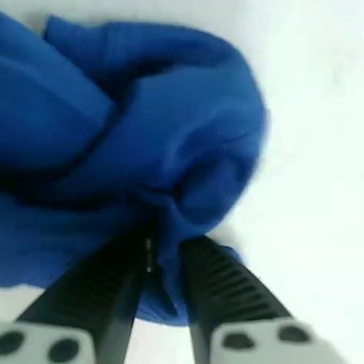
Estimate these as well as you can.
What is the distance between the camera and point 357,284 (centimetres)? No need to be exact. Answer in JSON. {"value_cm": 15}
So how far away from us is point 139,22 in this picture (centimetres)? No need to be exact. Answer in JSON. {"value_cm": 11}
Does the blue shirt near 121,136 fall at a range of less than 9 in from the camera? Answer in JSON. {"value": true}
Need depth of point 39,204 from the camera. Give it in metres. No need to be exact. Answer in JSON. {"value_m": 0.12}
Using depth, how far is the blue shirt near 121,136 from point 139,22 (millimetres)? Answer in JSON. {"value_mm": 37}
